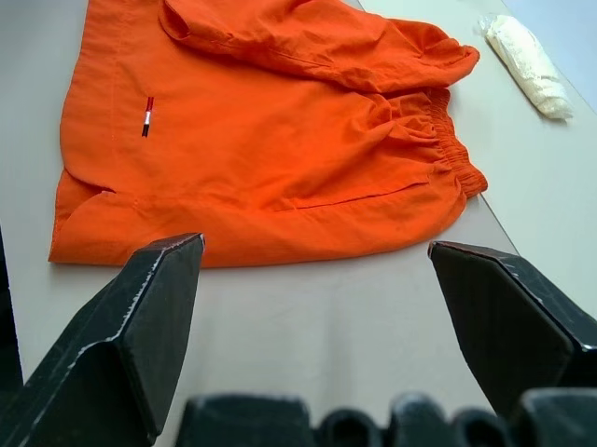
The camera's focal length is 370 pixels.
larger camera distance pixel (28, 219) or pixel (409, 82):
Pixel (409, 82)
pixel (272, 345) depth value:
204 millimetres
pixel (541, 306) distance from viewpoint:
62 millimetres
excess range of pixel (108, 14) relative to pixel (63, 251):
90 millimetres
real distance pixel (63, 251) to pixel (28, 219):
33 millimetres
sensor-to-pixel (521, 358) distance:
65 millimetres
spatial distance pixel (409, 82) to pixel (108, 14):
258 millimetres
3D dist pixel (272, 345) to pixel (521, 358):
155 millimetres
